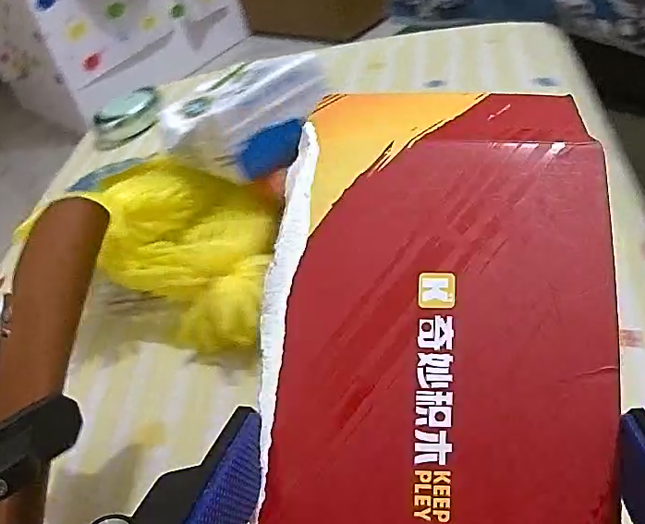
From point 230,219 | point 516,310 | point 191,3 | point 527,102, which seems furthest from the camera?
point 191,3

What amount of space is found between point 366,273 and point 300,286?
0.59 inches

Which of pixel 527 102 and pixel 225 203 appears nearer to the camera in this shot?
pixel 527 102

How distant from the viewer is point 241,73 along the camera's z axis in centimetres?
33.6

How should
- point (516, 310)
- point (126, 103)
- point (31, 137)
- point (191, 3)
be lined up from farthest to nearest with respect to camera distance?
point (31, 137) → point (191, 3) → point (126, 103) → point (516, 310)

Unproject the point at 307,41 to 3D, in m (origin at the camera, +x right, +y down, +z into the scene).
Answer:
(-0.064, -0.644, 1.593)

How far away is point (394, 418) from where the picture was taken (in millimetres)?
112

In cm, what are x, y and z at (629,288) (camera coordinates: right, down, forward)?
(14.5, 1.3, 24.4)

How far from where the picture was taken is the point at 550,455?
102 mm

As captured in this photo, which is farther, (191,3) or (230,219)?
(191,3)

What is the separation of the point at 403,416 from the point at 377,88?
0.35 m

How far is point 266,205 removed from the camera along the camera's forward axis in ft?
0.93

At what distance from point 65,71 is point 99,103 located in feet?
0.48

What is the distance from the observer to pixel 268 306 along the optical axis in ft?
0.42

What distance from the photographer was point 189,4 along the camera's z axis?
1.56 meters

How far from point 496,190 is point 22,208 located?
1602 millimetres

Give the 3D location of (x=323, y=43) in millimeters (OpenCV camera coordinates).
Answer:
(-14, -621, 1557)

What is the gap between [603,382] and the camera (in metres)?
0.10

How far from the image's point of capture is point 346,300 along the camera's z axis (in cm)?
12.3

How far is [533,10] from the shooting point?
0.55m

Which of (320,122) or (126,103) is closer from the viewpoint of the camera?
(320,122)

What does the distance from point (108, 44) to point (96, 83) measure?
11.2 cm

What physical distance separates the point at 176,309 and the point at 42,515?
16.5 centimetres
